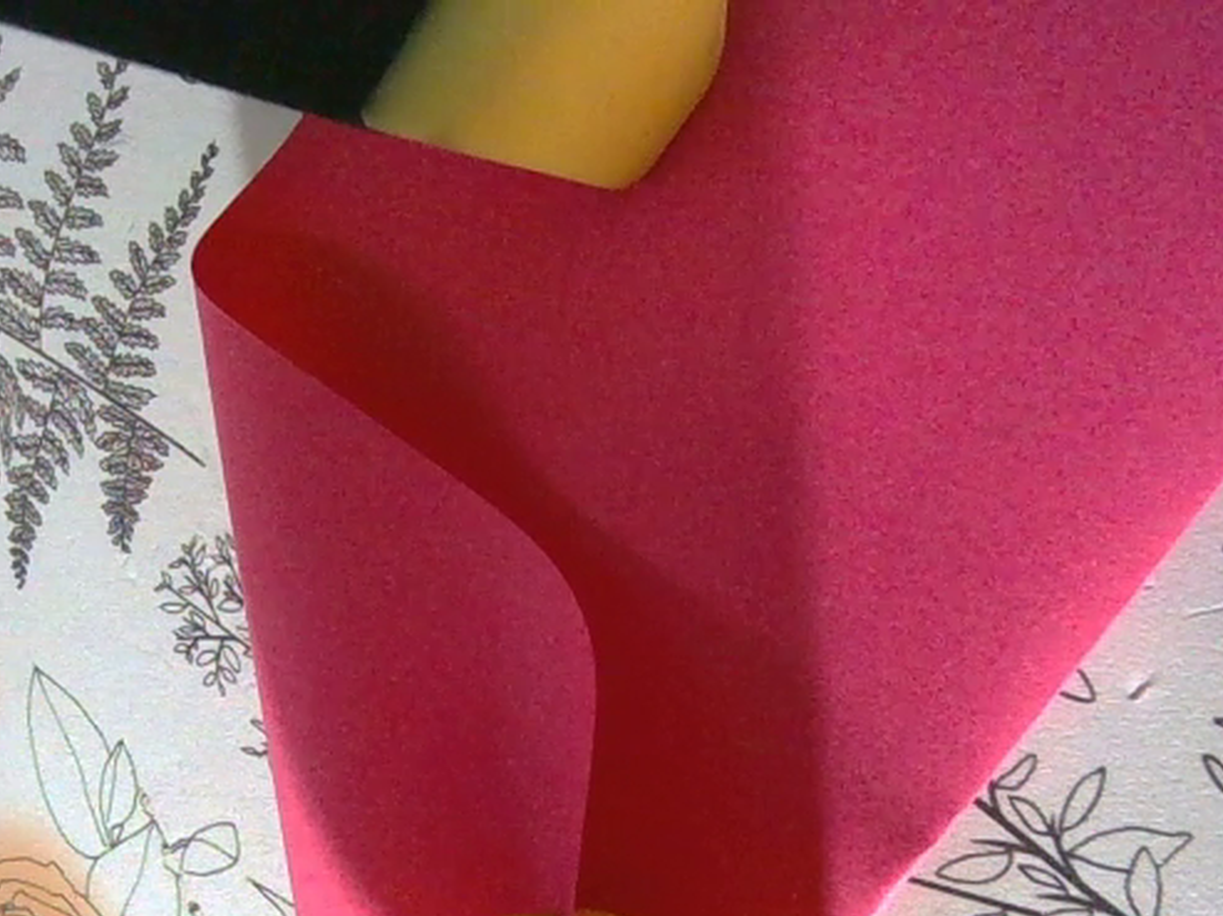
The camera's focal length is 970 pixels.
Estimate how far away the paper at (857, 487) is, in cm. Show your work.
Physical span ≈ 9.4 cm
Edges: (234, 507), (1218, 477)
Apparent span = √((1218 − 234)² + (507 − 477)²) = 984 px
Depth = focal length × physical span ÷ apparent span = 970 × 9.4 ÷ 984 = 9.3 cm
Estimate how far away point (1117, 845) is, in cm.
7.7
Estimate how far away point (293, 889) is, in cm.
11.0
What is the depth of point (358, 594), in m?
0.100
